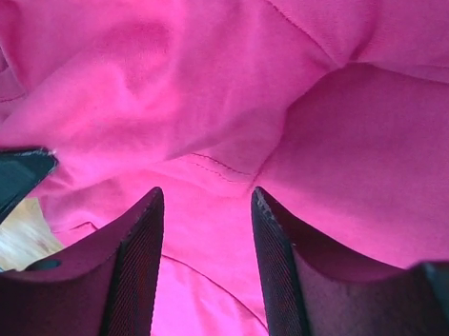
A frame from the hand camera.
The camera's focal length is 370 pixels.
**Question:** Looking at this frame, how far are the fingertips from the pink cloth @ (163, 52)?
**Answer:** 5.9 cm

